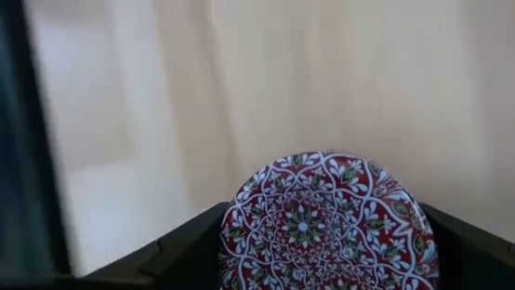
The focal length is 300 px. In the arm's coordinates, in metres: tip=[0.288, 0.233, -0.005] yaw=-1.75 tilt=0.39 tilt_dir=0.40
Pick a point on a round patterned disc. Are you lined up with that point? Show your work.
Round patterned disc: at (329, 255)
Spot straight below the gripper: (325, 217)
Gap right in the picture ≈ 0.005 m
Gap up in the picture ≈ -0.003 m
Picture right, in the arm's axes = (cos(yaw), sin(yaw)) = (cos(-1.75), sin(-1.75)) = (-0.178, -0.984)
Picture up, in the arm's axes = (-sin(yaw), cos(yaw)) = (0.984, -0.178)
Move = gap right × picture right + gap up × picture up = 0.005 × (-0.178, -0.984) + (-0.003) × (0.984, -0.178) = (-0.004, -0.004) m
Target = tip + move = (0.288, 0.233) + (-0.004, -0.004) = (0.284, 0.229) m
Distance to move = √((-0.004)² + (-0.004)²) = 0.006 m
Lined up (within 0.02 m)? 0.006 < 0.02, so yes
